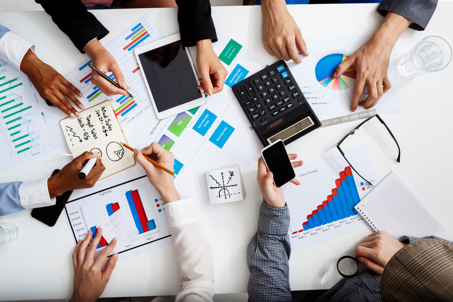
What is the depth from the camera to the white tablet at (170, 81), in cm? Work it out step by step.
Opposite edges: (158, 40), (183, 111)
Real size across the view ≈ 29.6 cm
Size in the image = √((183 − 158)² + (111 − 40)²) = 75 px
Focal length ≈ 240 px
Distance = focal length × real size / size in the image = 240 × 29.6 / 75 = 94.7 cm
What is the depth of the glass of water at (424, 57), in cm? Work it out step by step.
Opposite edges: (397, 65), (451, 52)
Real size across the view ≈ 21.6 cm
Size in the image = √((451 − 397)² + (65 − 52)²) = 56 px
Distance = focal length × real size / size in the image = 240 × 21.6 / 56 = 92.6 cm
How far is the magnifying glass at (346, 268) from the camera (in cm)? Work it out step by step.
Opposite edges: (336, 266), (359, 266)
Real size across the view ≈ 8.5 cm
Size in the image = 359 − 336 = 23 px
Distance = focal length × real size / size in the image = 240 × 8.5 / 23 = 88.7 cm
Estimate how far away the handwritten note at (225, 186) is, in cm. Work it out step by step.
Opposite edges: (207, 188), (242, 181)
Real size across the view ≈ 13.5 cm
Size in the image = √((242 − 207)² + (188 − 181)²) = 36 px
Distance = focal length × real size / size in the image = 240 × 13.5 / 36 = 90.0 cm
